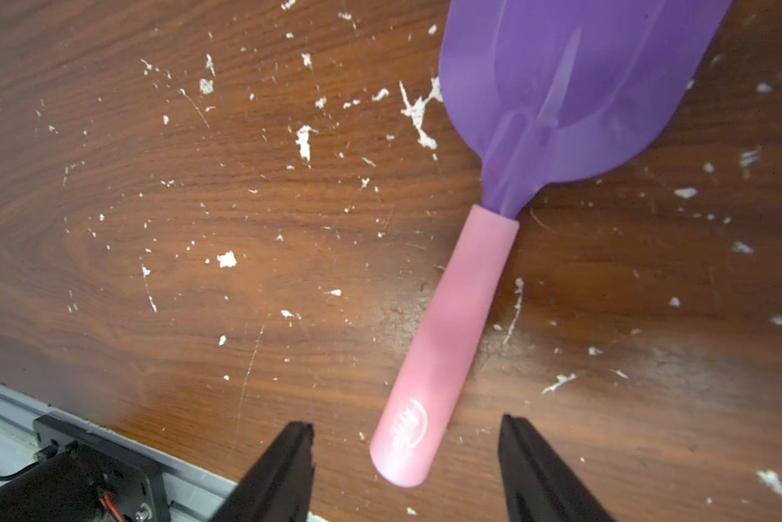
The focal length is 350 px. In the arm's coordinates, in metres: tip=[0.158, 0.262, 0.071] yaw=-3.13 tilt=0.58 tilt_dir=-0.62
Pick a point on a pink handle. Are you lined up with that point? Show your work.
Pink handle: pixel (428, 386)
Spot straight below the gripper: (451, 381)
Offset right in the image ≈ -0.008 m
Offset up in the image ≈ -0.003 m
Image right, in the arm's axes = (cos(yaw), sin(yaw)) = (cos(-3.13), sin(-3.13)) = (-1.000, -0.012)
Image up, in the arm's axes = (-sin(yaw), cos(yaw)) = (0.012, -1.000)
Move = offset right * image right + offset up * image up = -0.008 * (-1.000, -0.012) + (-0.003) * (0.012, -1.000) = (0.008, 0.003) m
Goal = tip + move = (0.158, 0.262) + (0.008, 0.003) = (0.166, 0.265) m
Distance to move = sqrt(0.008^2 + 0.003^2) = 0.009 m
Lined up (within 0.02 m)? 0.009 < 0.02, so yes
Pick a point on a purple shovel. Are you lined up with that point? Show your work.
Purple shovel: pixel (583, 18)
Spot straight below the gripper: (451, 381)
Offset right in the image ≈ 0.033 m
Offset up in the image ≈ 0.113 m
Image right, in the arm's axes = (cos(yaw), sin(yaw)) = (cos(-3.13), sin(-3.13)) = (-1.000, -0.012)
Image up, in the arm's axes = (-sin(yaw), cos(yaw)) = (0.012, -1.000)
Move = offset right * image right + offset up * image up = 0.033 * (-1.000, -0.012) + 0.113 * (0.012, -1.000) = (-0.032, -0.113) m
Goal = tip + move = (0.158, 0.262) + (-0.032, -0.113) = (0.126, 0.149) m
Distance to move = sqrt((-0.032)^2 + (-0.113)^2) = 0.117 m
Lined up (within 0.02 m)? 0.117 >= 0.02, so no
